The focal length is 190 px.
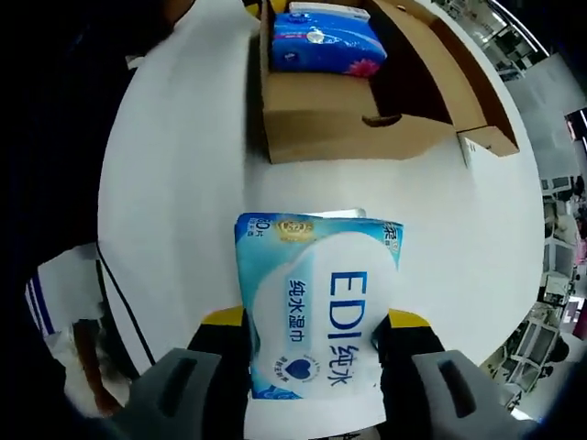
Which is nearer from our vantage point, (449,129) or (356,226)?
(356,226)

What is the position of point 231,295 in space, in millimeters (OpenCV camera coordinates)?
(-76, 73, 179)

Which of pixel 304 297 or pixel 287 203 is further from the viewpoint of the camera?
pixel 287 203

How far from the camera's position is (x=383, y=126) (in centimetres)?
11.5

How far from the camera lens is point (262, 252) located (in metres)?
0.083

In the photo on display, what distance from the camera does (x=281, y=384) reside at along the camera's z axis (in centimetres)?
7.7

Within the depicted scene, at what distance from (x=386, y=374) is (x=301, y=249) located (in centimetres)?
7.3

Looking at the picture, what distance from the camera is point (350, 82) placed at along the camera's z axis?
7.70 inches

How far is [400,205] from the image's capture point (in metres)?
0.199

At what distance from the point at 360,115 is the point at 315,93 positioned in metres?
0.124

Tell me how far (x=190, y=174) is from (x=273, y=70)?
0.161 m

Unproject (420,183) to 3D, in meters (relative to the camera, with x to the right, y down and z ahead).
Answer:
(0.141, -0.049, 0.204)

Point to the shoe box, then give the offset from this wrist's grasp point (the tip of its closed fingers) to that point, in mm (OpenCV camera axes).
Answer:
(348, 115), offset (15, -122, -25)

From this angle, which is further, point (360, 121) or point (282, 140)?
point (282, 140)

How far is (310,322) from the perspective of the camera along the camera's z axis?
7.8cm

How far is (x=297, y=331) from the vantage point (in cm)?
7.8

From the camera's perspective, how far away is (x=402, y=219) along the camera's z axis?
19.9cm

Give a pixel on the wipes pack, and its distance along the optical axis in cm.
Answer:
(316,312), 7.8 cm

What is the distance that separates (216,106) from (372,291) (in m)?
0.241
